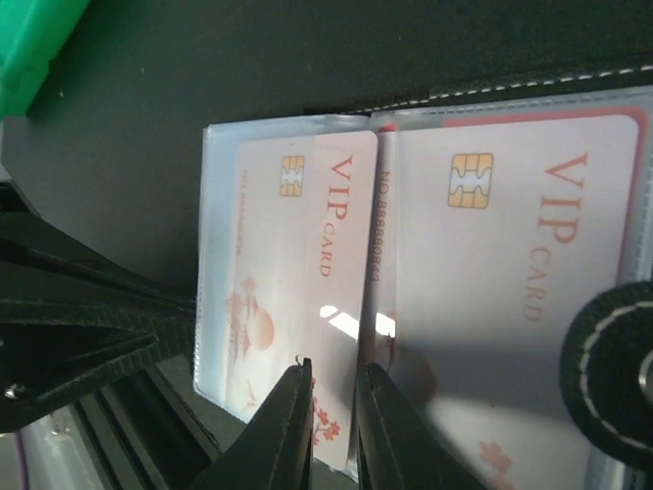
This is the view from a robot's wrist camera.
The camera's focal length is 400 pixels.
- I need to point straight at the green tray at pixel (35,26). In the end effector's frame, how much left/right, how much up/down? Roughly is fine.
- The alignment correction needed for the green tray at pixel (35,26) in the end effector's frame is 19 centimeters left and 9 centimeters up.
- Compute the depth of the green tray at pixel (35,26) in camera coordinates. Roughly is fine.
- The depth at the green tray is 25 centimeters.
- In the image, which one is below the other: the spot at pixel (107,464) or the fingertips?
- In the image, the spot at pixel (107,464) is below the fingertips.
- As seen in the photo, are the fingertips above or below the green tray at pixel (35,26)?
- The fingertips appear below the green tray at pixel (35,26) in the photo.
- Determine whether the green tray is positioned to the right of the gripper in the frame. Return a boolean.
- false
